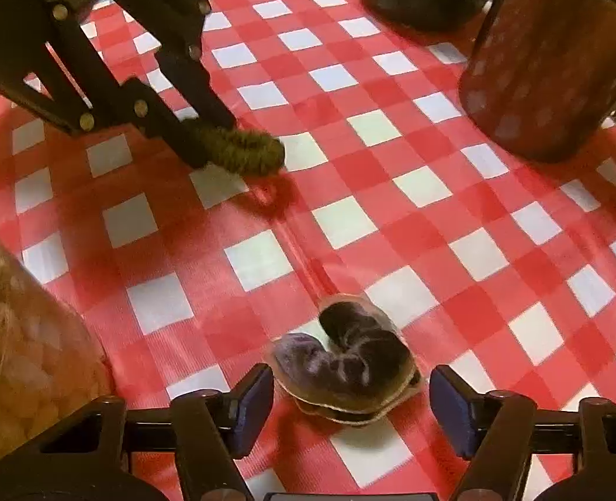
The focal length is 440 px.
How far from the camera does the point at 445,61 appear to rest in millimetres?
327

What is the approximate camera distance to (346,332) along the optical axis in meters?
0.180

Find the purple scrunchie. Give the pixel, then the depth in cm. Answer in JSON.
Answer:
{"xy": [346, 362], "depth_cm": 16.0}

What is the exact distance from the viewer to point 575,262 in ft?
0.767

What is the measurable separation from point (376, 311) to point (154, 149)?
171 millimetres

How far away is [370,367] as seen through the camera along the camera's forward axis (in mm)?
160

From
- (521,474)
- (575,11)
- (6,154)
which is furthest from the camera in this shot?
(6,154)

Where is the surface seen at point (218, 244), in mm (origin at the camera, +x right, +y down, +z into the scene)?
(-47, -3, 229)

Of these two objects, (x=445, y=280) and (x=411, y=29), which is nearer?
(x=445, y=280)

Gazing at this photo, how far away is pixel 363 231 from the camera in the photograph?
23.7cm

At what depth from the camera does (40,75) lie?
15.2cm

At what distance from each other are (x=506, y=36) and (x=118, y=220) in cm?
26.5

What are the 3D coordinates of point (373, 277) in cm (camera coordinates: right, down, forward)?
(3.4, 1.4, 22.2)

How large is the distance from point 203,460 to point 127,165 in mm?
219

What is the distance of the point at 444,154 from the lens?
27.2 cm

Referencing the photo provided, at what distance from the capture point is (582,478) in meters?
0.056

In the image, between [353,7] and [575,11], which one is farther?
[353,7]

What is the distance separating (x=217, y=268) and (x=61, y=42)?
0.449 feet
